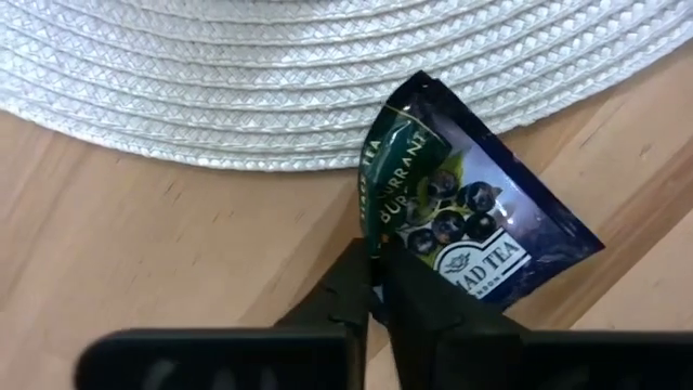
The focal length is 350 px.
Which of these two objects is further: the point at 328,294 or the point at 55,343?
the point at 55,343

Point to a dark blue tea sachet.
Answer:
(476, 221)

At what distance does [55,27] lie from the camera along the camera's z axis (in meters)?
0.072

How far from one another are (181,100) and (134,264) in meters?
0.042

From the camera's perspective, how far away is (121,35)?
71 millimetres

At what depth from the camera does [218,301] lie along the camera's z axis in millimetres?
87

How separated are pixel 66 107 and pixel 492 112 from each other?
0.092 m

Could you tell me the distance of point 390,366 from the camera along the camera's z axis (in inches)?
3.74

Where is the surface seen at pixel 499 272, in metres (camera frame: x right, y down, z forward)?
(0.034, 0.017, 0.080)

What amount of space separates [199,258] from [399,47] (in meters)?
0.065

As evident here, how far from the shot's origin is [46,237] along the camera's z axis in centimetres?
8.3

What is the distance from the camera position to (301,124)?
2.96 inches

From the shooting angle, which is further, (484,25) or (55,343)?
(55,343)

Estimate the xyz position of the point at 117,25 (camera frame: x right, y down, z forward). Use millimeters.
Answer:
(-47, -35, 71)

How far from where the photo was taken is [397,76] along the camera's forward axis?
73 millimetres

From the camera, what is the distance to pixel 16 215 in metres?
0.082

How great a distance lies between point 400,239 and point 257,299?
3.8 centimetres
